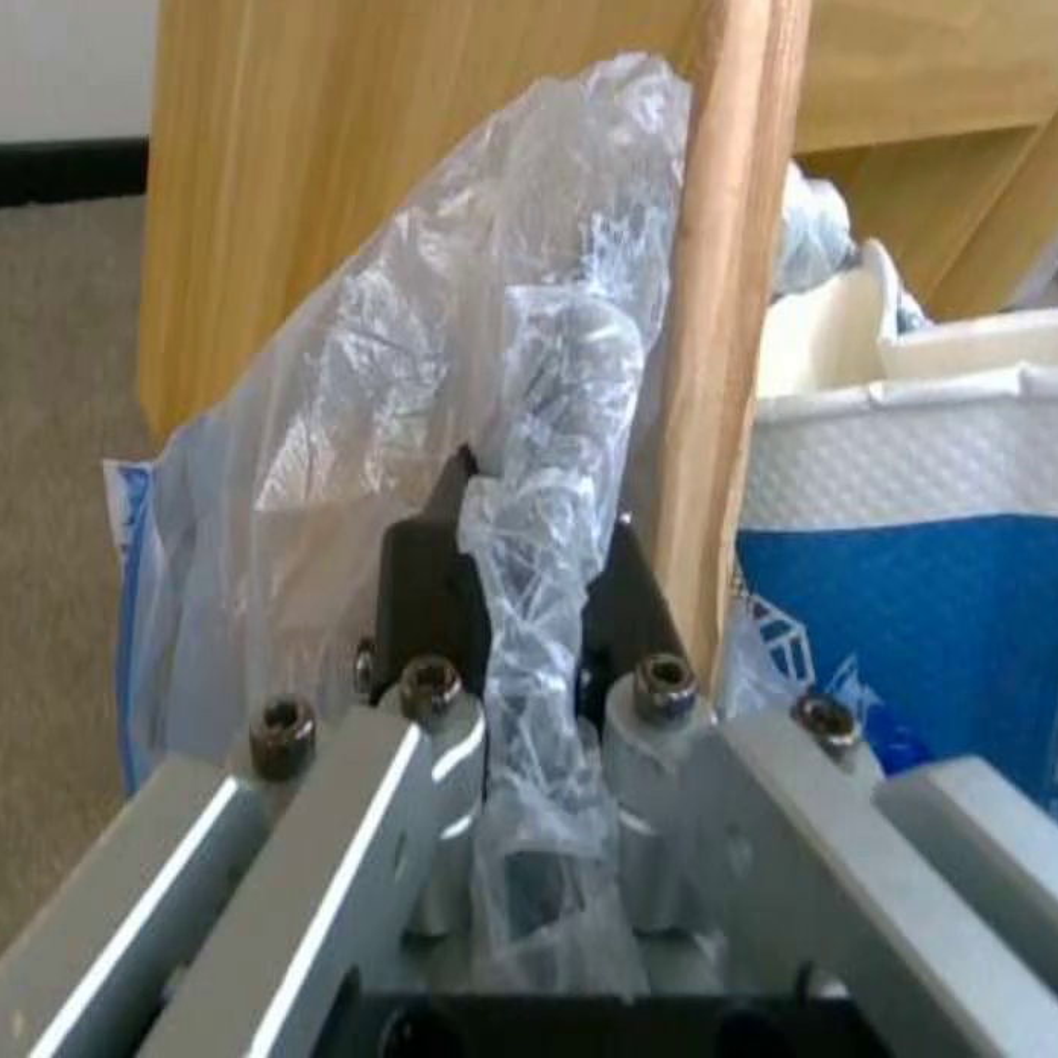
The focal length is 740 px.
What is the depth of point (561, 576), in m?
0.11
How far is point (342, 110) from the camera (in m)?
0.39
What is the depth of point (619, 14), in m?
0.27
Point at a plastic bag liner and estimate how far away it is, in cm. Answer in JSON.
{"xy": [490, 326], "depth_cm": 13.7}
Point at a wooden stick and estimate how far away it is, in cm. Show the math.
Position in the image: (753, 52)
Edge pixels: (671, 314), (760, 326)
Size in pixels = √((760 − 671)² + (326 − 314)²) = 90 px
Actual size ≈ 1.5 cm
Distance = focal length × actual size ÷ size in pixels = 740 × 1.5 ÷ 90 = 12.3 cm
